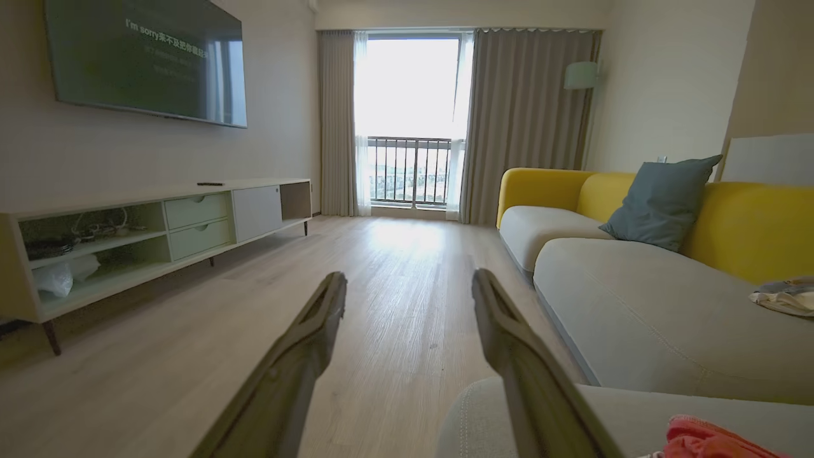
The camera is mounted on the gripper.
Width-wise, the railing comes in at 91cm.
The camera sees the railing at a depth of 386cm.
